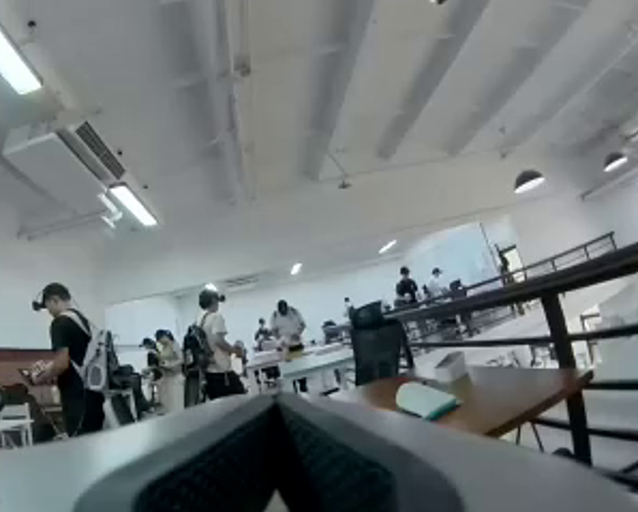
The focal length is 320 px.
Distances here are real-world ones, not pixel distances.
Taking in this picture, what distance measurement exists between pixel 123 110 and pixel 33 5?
4.422ft

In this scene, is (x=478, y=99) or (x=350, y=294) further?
(x=350, y=294)

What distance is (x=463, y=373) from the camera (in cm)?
124.4

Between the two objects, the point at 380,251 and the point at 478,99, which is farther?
the point at 380,251

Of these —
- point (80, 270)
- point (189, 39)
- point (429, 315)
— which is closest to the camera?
point (429, 315)

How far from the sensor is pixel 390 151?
5.33 meters

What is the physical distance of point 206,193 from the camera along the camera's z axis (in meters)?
4.79

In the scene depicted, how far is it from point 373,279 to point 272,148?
9.972 feet

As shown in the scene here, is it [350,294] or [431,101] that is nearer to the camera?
[431,101]

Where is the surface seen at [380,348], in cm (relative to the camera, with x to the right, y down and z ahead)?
(41.6, 62.1, 215.0)

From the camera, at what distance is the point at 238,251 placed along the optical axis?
16.819 feet

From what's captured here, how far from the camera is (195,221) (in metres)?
5.09

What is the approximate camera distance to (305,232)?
5.37 m

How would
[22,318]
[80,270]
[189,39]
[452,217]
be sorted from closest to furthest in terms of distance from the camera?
[189,39]
[22,318]
[80,270]
[452,217]

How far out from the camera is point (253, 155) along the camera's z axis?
425.7cm

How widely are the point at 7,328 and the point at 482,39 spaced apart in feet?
20.90

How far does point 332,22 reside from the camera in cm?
266.4

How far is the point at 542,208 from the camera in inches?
236.25

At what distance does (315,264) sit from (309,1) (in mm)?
4124

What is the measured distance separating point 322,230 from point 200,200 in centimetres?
209.4

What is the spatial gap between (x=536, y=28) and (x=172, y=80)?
4508 millimetres

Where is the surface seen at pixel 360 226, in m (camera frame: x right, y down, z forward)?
(0.724, -0.512, 5.529)

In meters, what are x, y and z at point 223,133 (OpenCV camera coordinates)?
(-1.068, -1.391, 3.379)
